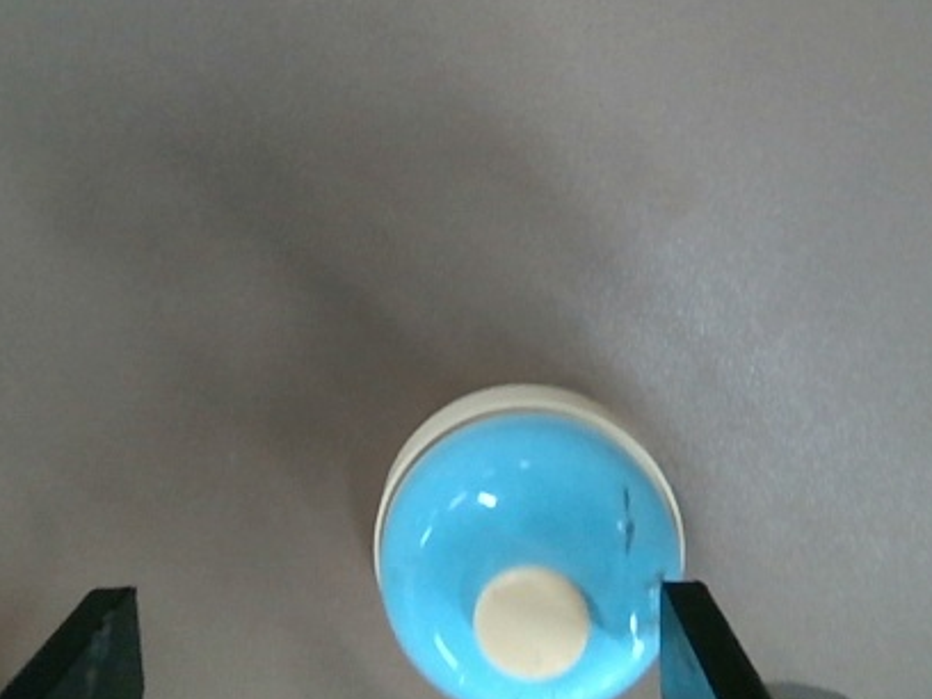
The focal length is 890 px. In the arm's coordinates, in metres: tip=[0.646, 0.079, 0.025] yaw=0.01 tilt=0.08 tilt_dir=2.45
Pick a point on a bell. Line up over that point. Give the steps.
Bell: pixel (528, 551)
Going straight down, the gripper lands at: (399, 599)
Gap right in the image ≈ 0.023 m
Gap up in the image ≈ 0.013 m
Image right, in the arm's axes = (cos(yaw), sin(yaw)) = (cos(0.01), sin(0.01)) = (1.000, 0.010)
Image up, in the arm's axes = (-sin(yaw), cos(yaw)) = (-0.010, 1.000)
Move = gap right * image right + gap up * image up = 0.023 * (1.000, 0.010) + 0.013 * (-0.010, 1.000) = (0.023, 0.013) m
Target = tip + move = (0.646, 0.079) + (0.023, 0.013) = (0.669, 0.092) m
Length of the move = sqrt(0.023^2 + 0.013^2) = 0.026 m
Lined up before the move (within 0.02 m)? 0.026 >= 0.02, so no
